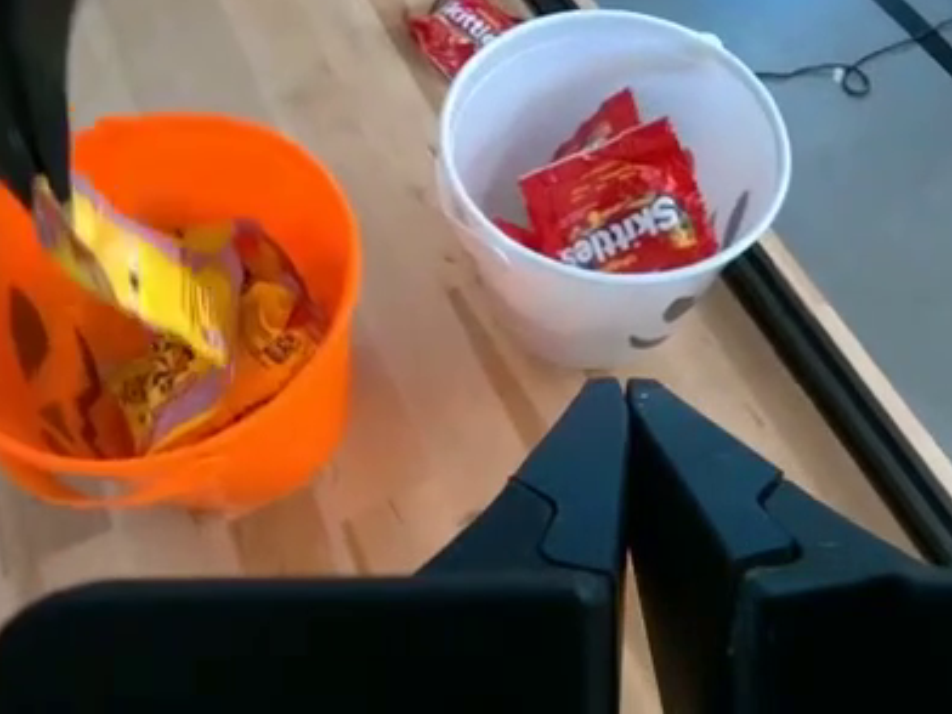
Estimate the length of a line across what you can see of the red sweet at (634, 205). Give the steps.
Actual span ≈ 7.6 cm
Opposite edges: (539, 240), (696, 184)
Apparent span = sqrt((696 - 539)^2 + (240 - 184)^2) = 167 px
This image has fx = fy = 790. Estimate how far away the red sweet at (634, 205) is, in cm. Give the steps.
Depth = focal length * actual span / apparent span = 790 * 7.6 / 167 = 36.0 cm
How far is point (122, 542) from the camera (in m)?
0.337
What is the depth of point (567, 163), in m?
0.369
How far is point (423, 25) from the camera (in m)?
0.501
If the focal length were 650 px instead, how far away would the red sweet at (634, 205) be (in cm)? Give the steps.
Depth = focal length * actual span / apparent span = 650 * 7.6 / 167 = 29.6 cm
